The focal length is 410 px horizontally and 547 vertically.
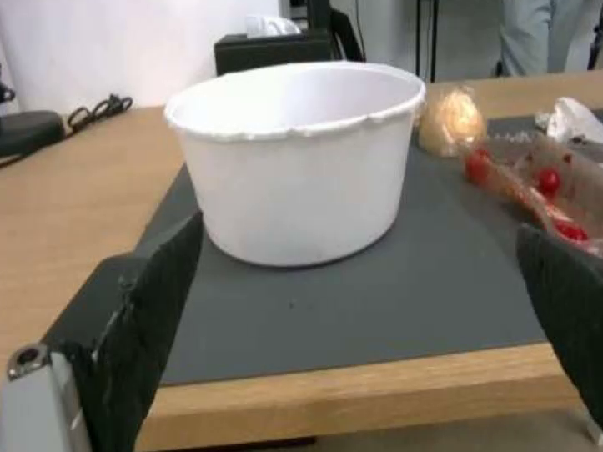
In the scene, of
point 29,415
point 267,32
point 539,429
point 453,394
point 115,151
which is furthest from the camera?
point 539,429

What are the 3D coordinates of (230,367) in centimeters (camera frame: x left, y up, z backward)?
(4.4, -6.6, -25.3)

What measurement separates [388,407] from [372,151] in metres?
0.135

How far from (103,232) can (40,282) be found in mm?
73

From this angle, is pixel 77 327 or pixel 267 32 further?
pixel 267 32

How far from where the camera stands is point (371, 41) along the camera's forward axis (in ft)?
9.766

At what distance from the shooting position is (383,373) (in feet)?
0.780

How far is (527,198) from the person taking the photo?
0.342 meters

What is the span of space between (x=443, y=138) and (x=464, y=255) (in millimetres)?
191

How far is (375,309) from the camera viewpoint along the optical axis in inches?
10.97

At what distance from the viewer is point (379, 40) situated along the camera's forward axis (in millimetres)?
2976

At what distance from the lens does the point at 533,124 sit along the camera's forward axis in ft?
1.800

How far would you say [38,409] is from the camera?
67 mm

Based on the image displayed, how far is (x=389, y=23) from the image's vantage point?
293.4 centimetres

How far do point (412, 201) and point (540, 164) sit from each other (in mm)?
133

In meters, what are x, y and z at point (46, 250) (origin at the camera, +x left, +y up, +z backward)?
(0.243, -0.018, -0.399)

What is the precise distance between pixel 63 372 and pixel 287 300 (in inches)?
8.94

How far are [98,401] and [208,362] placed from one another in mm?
186

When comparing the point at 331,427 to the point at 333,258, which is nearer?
the point at 331,427

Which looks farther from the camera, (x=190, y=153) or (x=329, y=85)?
(x=329, y=85)

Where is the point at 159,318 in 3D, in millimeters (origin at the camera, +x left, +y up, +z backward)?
(35, -17, -101)

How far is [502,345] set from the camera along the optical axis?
0.241 metres

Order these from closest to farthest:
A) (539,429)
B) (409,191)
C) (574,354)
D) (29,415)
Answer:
(29,415) → (574,354) → (409,191) → (539,429)
